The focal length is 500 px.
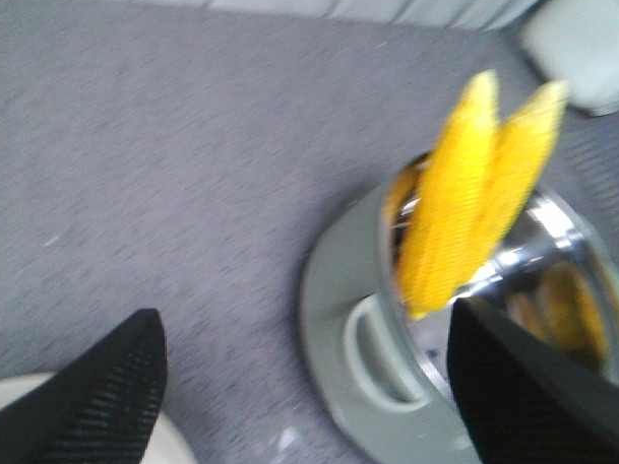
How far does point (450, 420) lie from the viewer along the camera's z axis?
1.016 feet

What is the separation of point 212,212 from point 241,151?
0.259 ft

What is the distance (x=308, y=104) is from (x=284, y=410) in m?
0.33

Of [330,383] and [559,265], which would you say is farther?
[559,265]

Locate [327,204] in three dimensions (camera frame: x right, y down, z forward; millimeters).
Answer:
(18, -27, 503)

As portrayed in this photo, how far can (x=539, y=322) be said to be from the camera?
451 millimetres

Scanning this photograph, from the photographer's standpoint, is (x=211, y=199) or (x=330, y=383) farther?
(x=211, y=199)

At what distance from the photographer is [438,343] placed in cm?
45.9

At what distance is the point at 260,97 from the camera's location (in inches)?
20.91

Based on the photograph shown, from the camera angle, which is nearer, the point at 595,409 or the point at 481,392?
the point at 595,409

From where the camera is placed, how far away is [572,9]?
31.58 inches

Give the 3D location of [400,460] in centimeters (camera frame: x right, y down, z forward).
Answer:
(6.3, 15.7, 35.7)

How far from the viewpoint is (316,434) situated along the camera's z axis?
0.39 meters

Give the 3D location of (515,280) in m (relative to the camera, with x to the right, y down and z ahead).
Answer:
(0.188, 0.044, 0.468)

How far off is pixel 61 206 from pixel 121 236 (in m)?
0.05

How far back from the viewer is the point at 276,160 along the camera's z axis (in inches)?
19.72

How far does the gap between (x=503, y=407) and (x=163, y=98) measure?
0.44m

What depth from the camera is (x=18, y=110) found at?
399 millimetres

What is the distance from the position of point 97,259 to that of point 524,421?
0.35 meters

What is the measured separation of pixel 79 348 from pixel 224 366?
101mm

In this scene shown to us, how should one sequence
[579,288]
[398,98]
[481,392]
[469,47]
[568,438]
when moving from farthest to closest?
[469,47], [398,98], [579,288], [481,392], [568,438]

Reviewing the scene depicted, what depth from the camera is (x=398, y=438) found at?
34.5cm

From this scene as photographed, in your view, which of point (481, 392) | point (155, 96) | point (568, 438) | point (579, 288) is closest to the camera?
point (568, 438)
